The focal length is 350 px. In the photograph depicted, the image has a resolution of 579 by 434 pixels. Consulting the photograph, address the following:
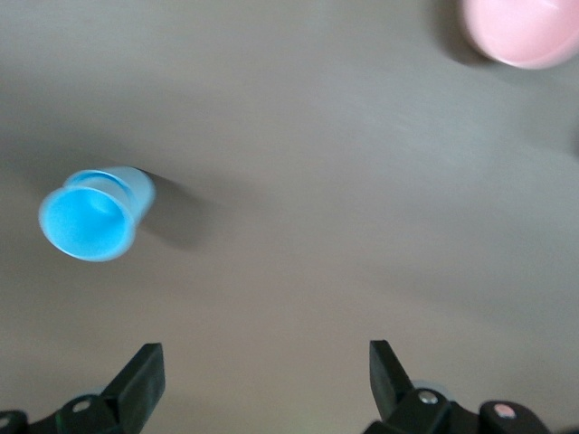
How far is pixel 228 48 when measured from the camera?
0.398m

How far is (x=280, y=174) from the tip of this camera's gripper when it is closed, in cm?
30.4

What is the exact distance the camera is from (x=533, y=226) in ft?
1.563

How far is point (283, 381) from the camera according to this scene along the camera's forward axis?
55.1cm

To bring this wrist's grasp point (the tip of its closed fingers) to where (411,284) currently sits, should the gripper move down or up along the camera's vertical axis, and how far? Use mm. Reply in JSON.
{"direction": "down", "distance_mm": 35}

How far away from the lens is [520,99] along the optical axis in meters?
0.423

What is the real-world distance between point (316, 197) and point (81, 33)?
0.330 metres

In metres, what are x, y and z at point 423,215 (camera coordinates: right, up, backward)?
(0.177, 0.004, -0.468)

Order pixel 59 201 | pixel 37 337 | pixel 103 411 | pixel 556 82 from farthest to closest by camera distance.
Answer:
pixel 37 337
pixel 556 82
pixel 59 201
pixel 103 411

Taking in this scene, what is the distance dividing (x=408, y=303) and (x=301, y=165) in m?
0.258

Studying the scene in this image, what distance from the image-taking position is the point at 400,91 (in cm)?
41.7

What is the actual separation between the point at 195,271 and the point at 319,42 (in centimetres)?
33.4

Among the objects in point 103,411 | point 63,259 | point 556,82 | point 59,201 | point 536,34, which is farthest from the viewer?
point 63,259

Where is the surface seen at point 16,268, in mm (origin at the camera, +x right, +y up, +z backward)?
(-381, -70, -480)

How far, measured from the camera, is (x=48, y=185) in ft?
1.456

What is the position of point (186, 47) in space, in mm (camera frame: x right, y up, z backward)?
(-120, 195, -396)

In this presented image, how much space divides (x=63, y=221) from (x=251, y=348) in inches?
12.46

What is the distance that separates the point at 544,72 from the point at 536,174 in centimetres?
12.5

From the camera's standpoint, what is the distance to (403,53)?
404 millimetres

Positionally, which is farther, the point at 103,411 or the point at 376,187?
the point at 376,187

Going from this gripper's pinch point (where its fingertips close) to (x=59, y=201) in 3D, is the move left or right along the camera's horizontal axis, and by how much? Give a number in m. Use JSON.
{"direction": "left", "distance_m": 0.210}

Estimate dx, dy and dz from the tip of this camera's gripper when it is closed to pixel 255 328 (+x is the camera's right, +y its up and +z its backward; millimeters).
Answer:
(-43, -104, -355)

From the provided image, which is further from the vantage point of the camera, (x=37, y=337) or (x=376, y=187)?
(x=37, y=337)

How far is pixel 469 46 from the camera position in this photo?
0.403m

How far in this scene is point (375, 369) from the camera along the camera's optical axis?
0.137m

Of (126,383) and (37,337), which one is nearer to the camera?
(126,383)

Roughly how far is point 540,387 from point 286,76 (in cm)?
62.5
